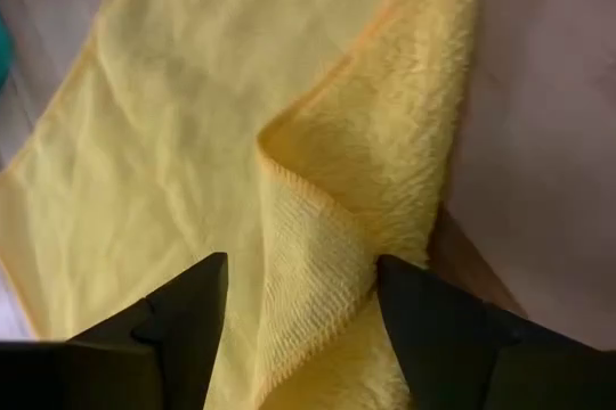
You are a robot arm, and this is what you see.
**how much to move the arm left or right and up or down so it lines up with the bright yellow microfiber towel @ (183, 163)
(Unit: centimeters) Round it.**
Move 5 cm left and 2 cm up.

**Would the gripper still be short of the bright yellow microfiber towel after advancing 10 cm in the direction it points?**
No

